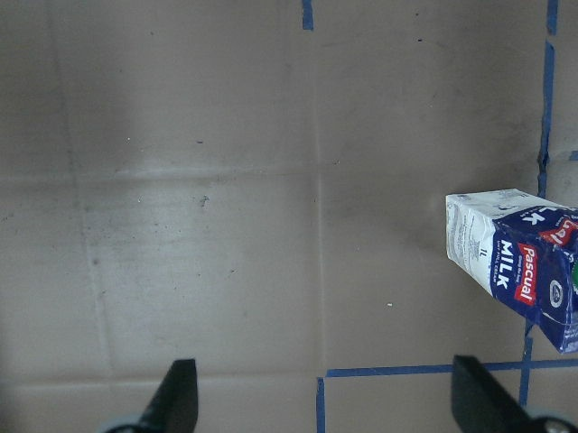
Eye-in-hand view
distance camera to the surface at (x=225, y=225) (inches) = 17.6
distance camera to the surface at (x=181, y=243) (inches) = 17.8
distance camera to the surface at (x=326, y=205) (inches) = 17.4
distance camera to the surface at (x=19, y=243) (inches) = 17.8
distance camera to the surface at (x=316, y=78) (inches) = 16.4
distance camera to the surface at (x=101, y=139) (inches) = 16.9
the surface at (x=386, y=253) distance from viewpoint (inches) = 17.9
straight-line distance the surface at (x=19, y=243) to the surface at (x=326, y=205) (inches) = 13.2
